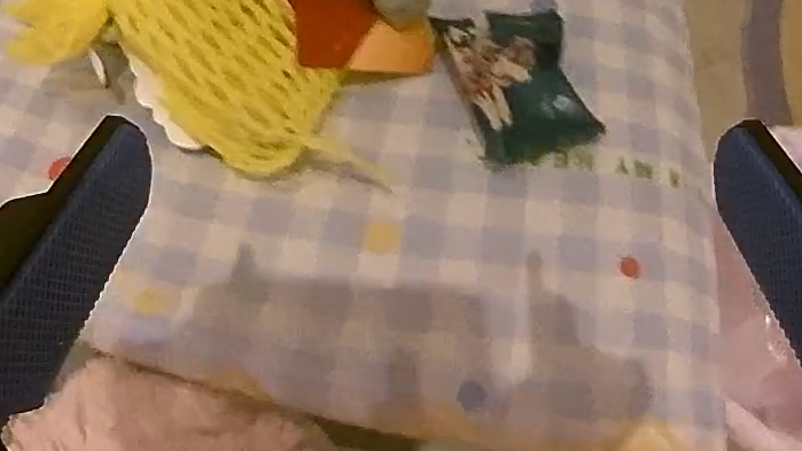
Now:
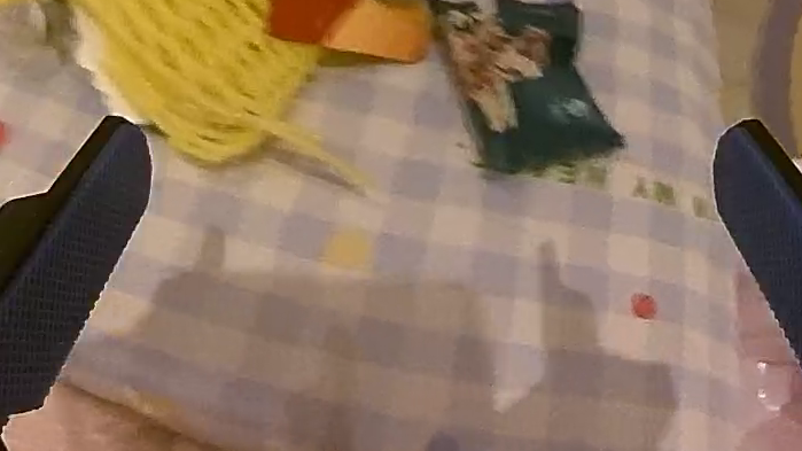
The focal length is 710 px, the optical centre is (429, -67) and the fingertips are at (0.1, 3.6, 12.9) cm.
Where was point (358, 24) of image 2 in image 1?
[372, 47]
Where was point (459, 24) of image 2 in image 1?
[457, 39]
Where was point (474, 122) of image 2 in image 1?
[477, 121]
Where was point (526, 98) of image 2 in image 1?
[518, 99]
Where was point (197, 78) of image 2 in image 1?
[243, 106]
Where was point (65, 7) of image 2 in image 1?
[120, 54]
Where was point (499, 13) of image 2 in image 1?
[491, 27]
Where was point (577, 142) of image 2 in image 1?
[565, 133]
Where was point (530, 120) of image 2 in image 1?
[524, 117]
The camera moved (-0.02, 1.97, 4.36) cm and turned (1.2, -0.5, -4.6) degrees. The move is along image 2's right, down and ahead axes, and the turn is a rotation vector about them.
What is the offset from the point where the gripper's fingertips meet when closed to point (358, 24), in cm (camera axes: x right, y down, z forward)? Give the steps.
Match in image 1: (372, 47)
Lens distortion: small
Corrected for the turn = (372, 47) rotated by (-1.2, 0.5, 4.6) degrees = (368, 57)
Shift in y = 57 - 24 = 33 px
Pixels from centre = 57 - (-67) = 124 px
Depth = (focal length × move down - pixels from centre × move ahead) / shift = (710 × 1.97 - 124 × 4.36) / 33 = (1398.7 - 540.64) / 33 = 858.06 / 33 = 26.0 cm
Right of the camera = (x - centre x) × depth / focal length = (358 - 429) × 26.0 / 710 = -2.6 cm
Down from the camera = (y - centre y) × depth / focal length = (24 - (-67)) × 26.0 / 710 = 3.3 cm
Offset = (right, down, depth) - fingertips = (-2.6, 3.3, 26.0) - (0.1, 3.6, 12.9) = (-2.7, -0.3, 13.1) cm
Would the fingertips close on that exact spot? no
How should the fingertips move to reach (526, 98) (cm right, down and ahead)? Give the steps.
Match in image 1: (518, 99)
Lens distortion: small
Corrected for the turn = (518, 99) rotated by (-1.2, 0.5, 4.6) degrees = (510, 122)
Shift in y = 122 - 98 = 24 px
Pixels from centre = 122 - (-67) = 189 px
Depth = (focal length × move down - pixels from centre × move ahead) / shift = (710 × 1.97 - 189 × 4.36) / 24 = (1398.7 - 824.04) / 24 = 574.66 / 24 = 23.9 cm
Right of the camera ≈ 3.4 cm
Down from the camera ≈ 5.7 cm
Offset = (right, down, depth) - fingertips = (3.4, 5.7, 23.9) - (0.1, 3.6, 12.9) = (3.3, 2.1, 11.0) cm
Would the fingertips close on that exact spot? no
